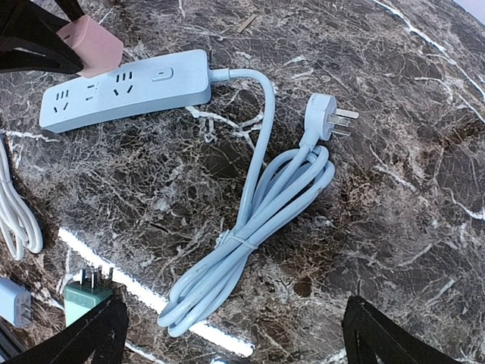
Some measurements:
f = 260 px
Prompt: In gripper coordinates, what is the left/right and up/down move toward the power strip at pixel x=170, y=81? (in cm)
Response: It's 5.3cm to the left and 7.7cm up.

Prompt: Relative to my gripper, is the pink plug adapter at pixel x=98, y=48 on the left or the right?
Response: The answer is left.

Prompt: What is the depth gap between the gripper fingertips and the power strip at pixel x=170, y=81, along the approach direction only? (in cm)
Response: 15.0cm along the approach axis.

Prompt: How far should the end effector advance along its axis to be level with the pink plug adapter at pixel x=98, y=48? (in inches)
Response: Roughly 4.3in.

